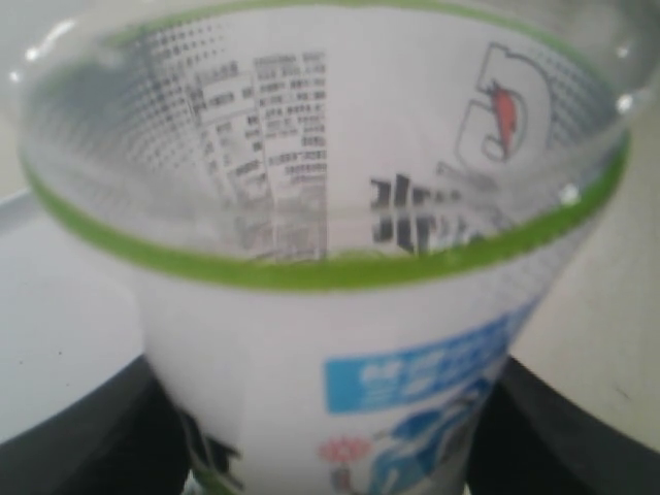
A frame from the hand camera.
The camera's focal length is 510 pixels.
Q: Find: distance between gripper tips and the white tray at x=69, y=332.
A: 12.9 centimetres
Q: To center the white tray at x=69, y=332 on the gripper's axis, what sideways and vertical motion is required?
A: left by 10.2 centimetres / down by 3.7 centimetres
